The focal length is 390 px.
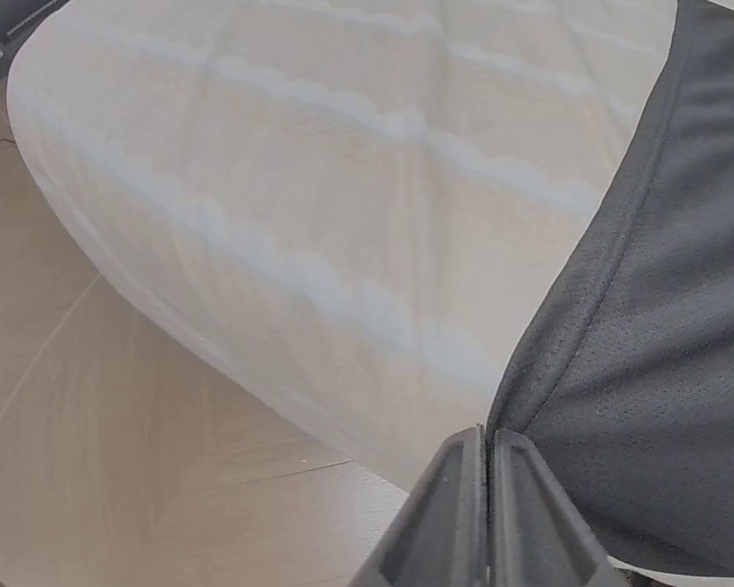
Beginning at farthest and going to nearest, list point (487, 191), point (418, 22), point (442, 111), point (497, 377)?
1. point (418, 22)
2. point (442, 111)
3. point (487, 191)
4. point (497, 377)

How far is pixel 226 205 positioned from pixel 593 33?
233mm

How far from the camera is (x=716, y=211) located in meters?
0.109

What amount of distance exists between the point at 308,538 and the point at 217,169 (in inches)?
18.82

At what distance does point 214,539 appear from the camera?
1.593 feet

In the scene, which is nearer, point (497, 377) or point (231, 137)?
point (497, 377)

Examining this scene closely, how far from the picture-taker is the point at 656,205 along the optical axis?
11.6 cm

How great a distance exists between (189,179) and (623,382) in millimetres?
185

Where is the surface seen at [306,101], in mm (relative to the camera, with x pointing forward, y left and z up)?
(173, 32, 88)

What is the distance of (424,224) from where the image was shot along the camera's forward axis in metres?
0.136

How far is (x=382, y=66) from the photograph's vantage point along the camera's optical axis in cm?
17.8

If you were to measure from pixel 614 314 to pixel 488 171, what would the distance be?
0.074 metres

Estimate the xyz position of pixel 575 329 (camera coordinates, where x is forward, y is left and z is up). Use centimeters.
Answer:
(10.4, -6.1, -1.2)

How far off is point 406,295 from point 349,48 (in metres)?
0.148

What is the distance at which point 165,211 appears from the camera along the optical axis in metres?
0.169

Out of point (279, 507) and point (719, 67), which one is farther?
point (279, 507)

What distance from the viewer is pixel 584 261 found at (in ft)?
0.369

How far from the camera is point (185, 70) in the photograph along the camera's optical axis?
20.1 cm

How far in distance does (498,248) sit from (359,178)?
0.061 m

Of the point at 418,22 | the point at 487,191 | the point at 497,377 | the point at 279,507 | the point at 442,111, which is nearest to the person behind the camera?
the point at 497,377

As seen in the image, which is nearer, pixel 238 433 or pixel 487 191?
pixel 487 191

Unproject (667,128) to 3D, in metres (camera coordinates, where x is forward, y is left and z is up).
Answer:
(0.131, -0.133, 0.074)

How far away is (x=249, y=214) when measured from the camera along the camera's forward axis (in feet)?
0.504
